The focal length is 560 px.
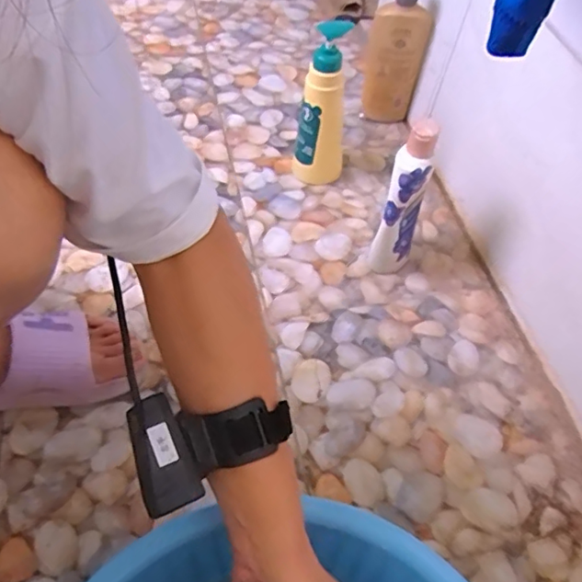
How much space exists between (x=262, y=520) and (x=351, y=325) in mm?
375

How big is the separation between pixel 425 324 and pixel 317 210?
23.2 cm

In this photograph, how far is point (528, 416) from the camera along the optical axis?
2.100 ft

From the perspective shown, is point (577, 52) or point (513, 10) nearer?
point (513, 10)

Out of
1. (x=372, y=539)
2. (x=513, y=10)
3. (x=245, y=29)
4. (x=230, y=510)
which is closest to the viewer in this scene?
(x=513, y=10)

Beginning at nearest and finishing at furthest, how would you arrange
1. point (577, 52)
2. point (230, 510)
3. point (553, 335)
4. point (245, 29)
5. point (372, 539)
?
point (230, 510)
point (372, 539)
point (577, 52)
point (553, 335)
point (245, 29)

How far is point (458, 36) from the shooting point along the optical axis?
783 mm

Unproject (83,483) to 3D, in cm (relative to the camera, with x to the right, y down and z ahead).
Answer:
(-20.8, 19.3, 56.1)

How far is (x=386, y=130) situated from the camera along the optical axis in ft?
3.033

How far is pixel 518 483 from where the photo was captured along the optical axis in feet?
1.952

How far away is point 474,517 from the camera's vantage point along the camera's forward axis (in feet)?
1.869

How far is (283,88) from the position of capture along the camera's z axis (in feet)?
3.261

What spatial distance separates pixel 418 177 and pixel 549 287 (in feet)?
0.678

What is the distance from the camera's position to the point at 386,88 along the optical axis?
0.870 m

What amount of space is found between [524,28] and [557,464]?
0.512 metres

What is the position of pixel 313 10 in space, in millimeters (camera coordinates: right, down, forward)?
(47, -567, 1133)

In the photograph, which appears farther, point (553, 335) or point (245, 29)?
point (245, 29)

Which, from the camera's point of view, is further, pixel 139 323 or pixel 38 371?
pixel 139 323

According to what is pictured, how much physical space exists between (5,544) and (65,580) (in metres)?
0.069

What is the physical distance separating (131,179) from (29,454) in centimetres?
39.9

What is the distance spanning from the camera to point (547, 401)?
0.653 metres

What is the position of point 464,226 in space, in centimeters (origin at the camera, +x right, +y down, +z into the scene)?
(25.0, -9.3, 80.7)

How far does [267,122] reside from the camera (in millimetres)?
936
